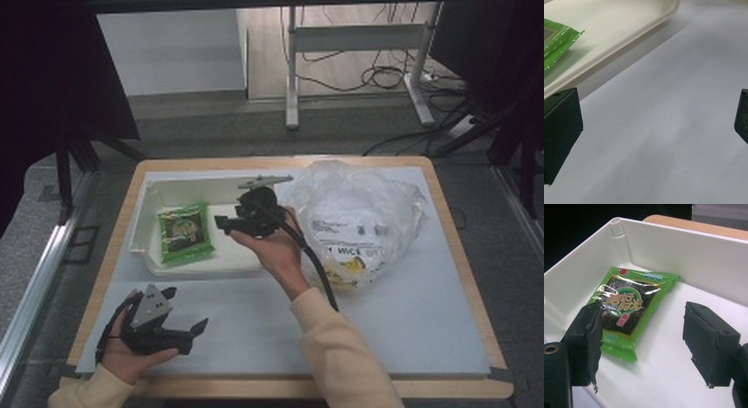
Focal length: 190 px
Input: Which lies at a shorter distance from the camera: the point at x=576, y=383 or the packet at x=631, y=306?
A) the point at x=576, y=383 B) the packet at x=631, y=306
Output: A
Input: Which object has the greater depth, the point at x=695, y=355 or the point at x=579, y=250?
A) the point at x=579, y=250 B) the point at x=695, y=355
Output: A
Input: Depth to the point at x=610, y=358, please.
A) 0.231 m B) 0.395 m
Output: A
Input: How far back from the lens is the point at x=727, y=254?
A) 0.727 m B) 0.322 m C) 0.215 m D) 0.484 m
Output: C
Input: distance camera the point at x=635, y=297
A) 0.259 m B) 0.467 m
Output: A
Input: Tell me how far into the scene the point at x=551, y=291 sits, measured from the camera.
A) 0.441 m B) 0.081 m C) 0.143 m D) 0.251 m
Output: D
